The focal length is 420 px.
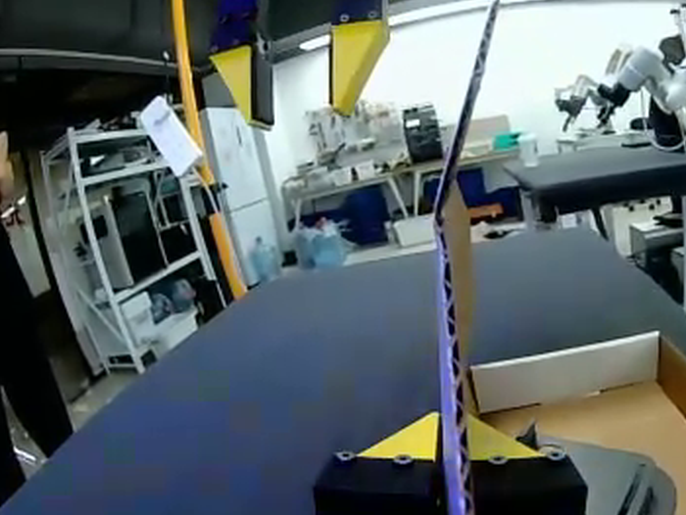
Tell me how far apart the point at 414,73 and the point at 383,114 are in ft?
2.05

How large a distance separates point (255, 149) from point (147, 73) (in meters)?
1.63

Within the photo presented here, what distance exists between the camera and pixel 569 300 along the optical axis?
0.38 metres

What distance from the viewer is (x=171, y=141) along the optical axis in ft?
3.39

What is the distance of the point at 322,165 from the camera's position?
5009 millimetres

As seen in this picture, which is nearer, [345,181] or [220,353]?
[220,353]

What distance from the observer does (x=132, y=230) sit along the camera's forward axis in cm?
299.8

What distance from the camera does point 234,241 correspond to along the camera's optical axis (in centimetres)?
413.2

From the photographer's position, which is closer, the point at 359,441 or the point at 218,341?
the point at 359,441

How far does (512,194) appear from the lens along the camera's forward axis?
4.11m

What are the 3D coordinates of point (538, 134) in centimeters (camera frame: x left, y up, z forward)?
(-213.0, 142.8, 414.1)

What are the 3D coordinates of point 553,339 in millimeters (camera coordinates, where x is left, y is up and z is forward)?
(-182, -74, 325)

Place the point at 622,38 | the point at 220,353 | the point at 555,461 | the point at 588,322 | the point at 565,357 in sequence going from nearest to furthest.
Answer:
the point at 555,461
the point at 565,357
the point at 588,322
the point at 220,353
the point at 622,38

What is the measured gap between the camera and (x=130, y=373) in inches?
113.95

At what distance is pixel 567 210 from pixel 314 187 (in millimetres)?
3830

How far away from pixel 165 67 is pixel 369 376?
16.217 feet

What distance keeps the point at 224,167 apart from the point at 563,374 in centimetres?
416.0

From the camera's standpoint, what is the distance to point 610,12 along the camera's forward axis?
3.47 m

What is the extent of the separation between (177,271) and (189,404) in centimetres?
332.2

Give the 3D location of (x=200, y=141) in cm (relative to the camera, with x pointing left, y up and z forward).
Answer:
(40.2, 30.8, 106.2)

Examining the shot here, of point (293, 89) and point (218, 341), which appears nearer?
point (218, 341)

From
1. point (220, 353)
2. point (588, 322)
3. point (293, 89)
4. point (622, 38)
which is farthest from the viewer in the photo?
point (293, 89)

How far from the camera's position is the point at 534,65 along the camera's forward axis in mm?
3973
